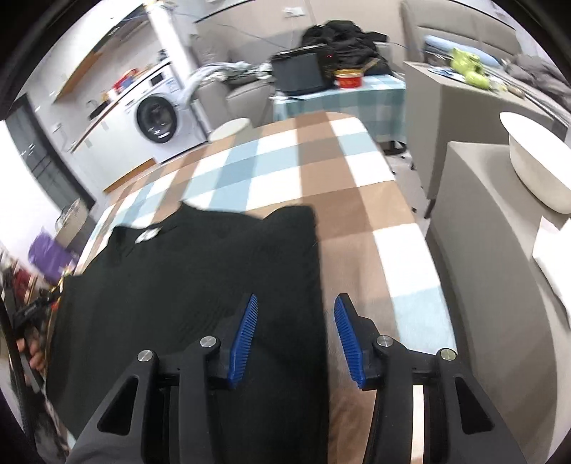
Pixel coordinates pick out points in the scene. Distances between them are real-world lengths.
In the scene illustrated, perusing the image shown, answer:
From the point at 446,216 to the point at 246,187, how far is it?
275 millimetres

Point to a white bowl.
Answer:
[535,168]

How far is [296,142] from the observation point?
357mm

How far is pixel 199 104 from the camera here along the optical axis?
1318mm

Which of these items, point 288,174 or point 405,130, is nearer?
point 288,174

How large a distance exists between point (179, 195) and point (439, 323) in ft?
1.392

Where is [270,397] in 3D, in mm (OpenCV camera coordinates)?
(-16, 101, 117)

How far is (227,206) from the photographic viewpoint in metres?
0.291

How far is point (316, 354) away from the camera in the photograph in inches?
5.33

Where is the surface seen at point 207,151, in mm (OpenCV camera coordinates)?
(-202, -217, 444)

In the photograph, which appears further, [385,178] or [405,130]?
[405,130]

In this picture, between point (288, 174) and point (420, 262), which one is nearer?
point (420, 262)

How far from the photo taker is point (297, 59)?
2.264ft

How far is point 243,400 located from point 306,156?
0.321 meters

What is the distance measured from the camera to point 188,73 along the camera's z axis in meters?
1.237

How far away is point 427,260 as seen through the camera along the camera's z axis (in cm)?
16.7

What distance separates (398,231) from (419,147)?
0.674 m

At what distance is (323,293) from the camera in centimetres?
17.9
